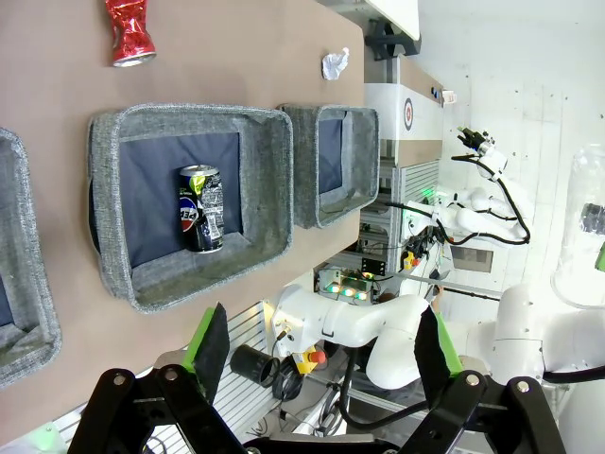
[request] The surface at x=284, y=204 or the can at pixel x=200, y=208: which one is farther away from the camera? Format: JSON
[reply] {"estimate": "surface at x=284, y=204"}
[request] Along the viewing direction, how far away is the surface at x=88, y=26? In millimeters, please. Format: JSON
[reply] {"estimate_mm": 278}
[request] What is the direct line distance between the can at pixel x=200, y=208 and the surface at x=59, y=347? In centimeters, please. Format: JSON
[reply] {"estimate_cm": 24.7}
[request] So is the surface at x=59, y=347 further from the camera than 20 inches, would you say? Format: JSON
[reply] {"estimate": false}
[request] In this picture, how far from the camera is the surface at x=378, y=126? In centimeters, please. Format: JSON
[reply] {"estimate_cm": 76.2}
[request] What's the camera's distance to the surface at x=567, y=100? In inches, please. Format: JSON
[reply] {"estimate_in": 86.3}
